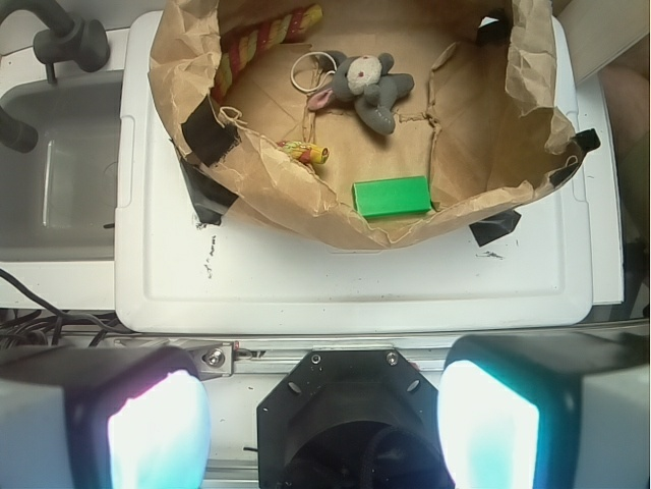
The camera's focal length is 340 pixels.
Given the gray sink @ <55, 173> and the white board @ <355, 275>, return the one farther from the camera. The gray sink.
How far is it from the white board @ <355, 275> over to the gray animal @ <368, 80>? 151 mm.
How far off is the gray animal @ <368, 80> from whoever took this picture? 247 mm.
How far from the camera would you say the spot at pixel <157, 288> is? 281 mm.
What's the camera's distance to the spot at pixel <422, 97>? 285 mm.
